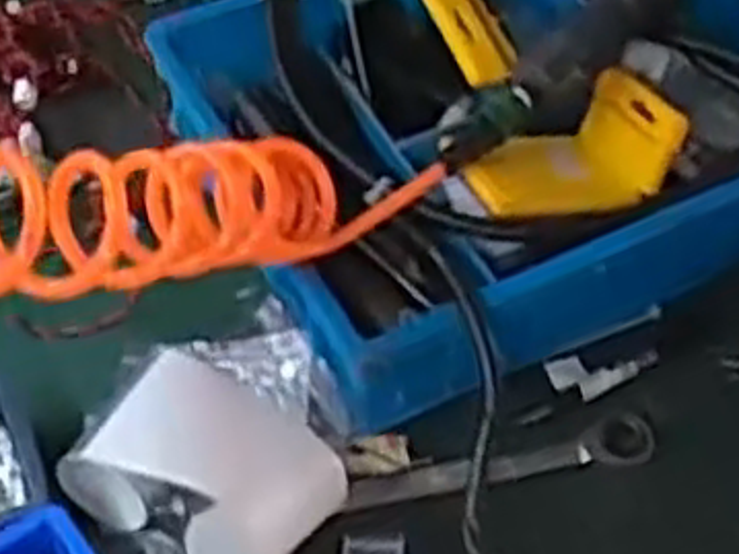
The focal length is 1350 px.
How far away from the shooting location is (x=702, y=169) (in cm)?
80.7

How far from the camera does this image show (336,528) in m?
0.70

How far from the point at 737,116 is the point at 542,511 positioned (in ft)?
0.89

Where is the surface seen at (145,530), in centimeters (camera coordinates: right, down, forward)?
(-11.3, 12.7, 68.9)

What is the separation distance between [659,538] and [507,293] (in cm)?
15.2

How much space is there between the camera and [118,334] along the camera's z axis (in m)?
0.78

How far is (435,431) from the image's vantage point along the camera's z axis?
0.73 metres

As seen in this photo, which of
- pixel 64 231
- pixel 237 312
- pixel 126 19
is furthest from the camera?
pixel 126 19

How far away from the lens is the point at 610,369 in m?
0.76

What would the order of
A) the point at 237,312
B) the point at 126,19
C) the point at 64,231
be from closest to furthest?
1. the point at 64,231
2. the point at 237,312
3. the point at 126,19

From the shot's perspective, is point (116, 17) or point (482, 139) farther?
point (116, 17)

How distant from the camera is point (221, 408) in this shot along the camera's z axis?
0.69m

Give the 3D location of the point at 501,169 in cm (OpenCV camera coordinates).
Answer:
(7.5, -6.1, 76.5)

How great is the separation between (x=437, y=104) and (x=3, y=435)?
0.34 m

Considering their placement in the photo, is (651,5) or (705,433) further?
(651,5)

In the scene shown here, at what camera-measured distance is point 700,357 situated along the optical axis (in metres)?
0.76

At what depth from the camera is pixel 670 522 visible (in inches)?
27.67

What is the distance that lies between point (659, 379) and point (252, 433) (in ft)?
0.78

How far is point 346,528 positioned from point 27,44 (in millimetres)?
405

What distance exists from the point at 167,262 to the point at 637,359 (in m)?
0.29

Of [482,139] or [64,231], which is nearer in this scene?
[64,231]

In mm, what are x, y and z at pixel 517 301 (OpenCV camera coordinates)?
(80, 13, 728)

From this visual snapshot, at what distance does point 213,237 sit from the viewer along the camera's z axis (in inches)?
25.62
